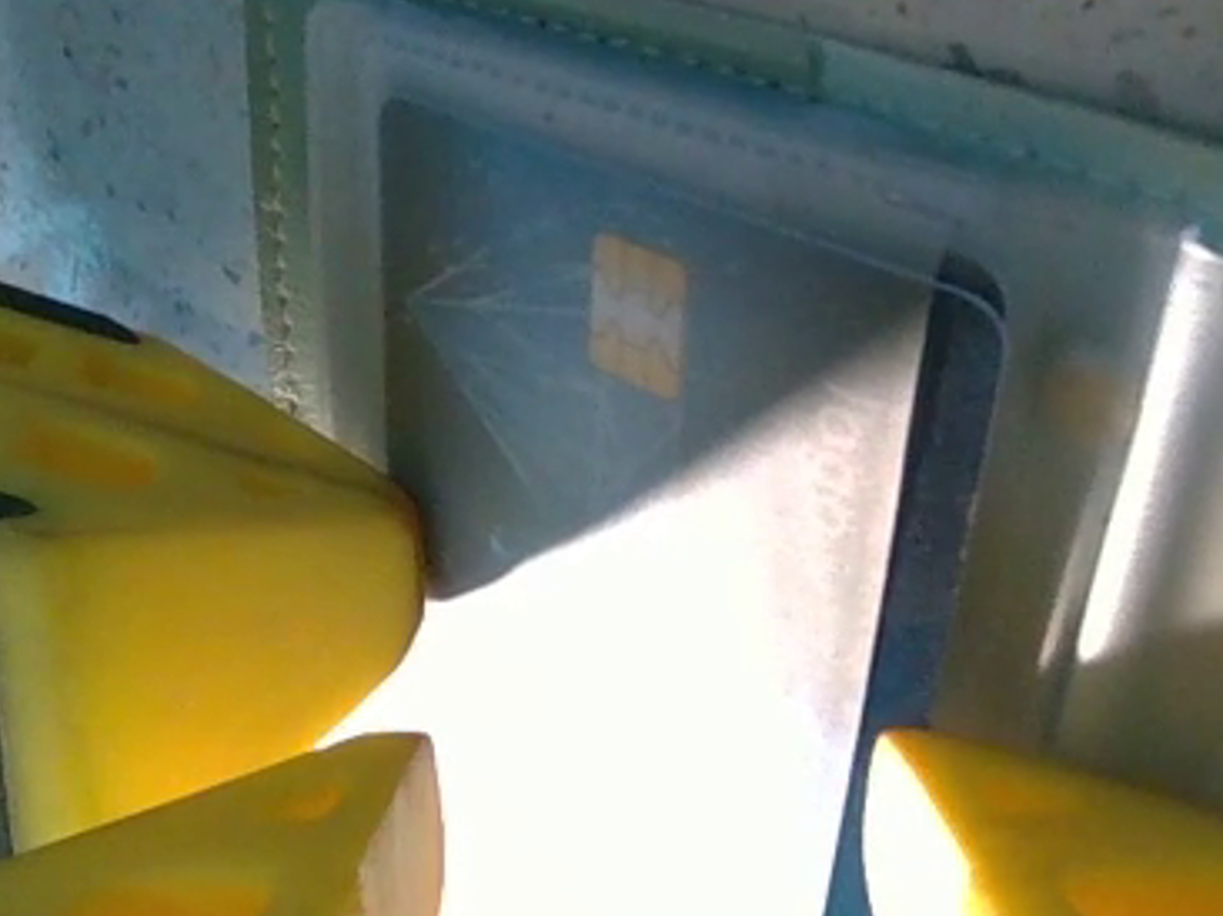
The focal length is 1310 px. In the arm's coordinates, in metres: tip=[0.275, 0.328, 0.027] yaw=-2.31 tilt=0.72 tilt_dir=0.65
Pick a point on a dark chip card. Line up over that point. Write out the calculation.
Dark chip card: at (606, 399)
Where the gripper would land: (751, 722)
Offset right in the image ≈ -0.014 m
Offset up in the image ≈ 0.024 m
Image right, in the arm's axes = (cos(yaw), sin(yaw)) = (cos(-2.31), sin(-2.31)) = (-0.674, -0.739)
Image up, in the arm's axes = (-sin(yaw), cos(yaw)) = (0.739, -0.674)
Move = offset right × image right + offset up × image up = -0.014 × (-0.674, -0.739) + 0.024 × (0.739, -0.674) = (0.027, -0.006) m
New position = tip + move = (0.275, 0.328) + (0.027, -0.006) = (0.302, 0.322) m
Length of the move = √(0.027² + (-0.006)²) = 0.028 m
Lined up already (within 0.02 m)? 0.028 ≥ 0.02, so no
